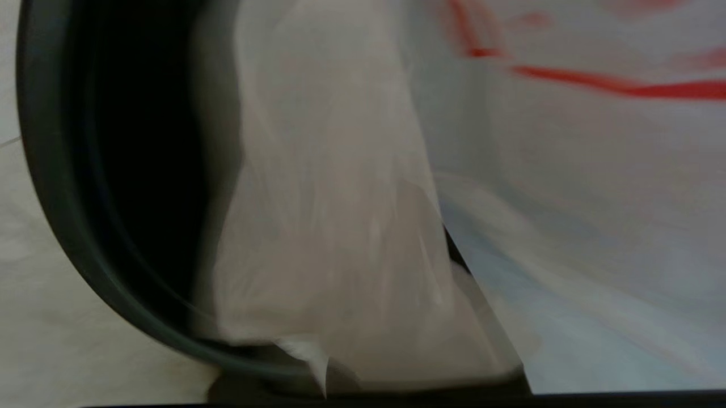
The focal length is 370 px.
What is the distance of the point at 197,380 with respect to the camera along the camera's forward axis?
0.616 m

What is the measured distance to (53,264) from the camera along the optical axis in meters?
0.429

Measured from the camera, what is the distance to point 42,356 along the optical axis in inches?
20.49

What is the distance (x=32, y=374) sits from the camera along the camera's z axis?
532mm

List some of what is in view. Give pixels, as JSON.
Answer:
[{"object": "bin", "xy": [63, 199]}]

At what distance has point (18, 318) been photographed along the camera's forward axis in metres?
0.464

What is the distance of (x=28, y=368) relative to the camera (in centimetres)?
52.4
